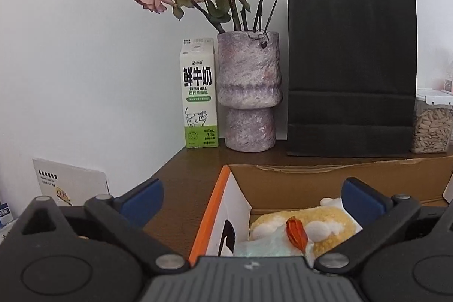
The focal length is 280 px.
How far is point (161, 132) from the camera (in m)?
0.713
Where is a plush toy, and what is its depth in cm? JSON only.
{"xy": [327, 224], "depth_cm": 20.7}
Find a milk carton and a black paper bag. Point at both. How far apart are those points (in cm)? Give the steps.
Milk carton: pixel (198, 77), depth ≈ 56.3 cm
Black paper bag: pixel (352, 42), depth ≈ 48.7 cm
Offset across the image ≈ 30.2 cm
Depth offset = 56.3 − 48.7 = 7.6 cm
Total distance = √(offset across the image² + depth offset²) = √(30.2² + 7.6²) = 31.1 cm
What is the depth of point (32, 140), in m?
0.840
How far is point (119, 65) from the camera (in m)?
0.696
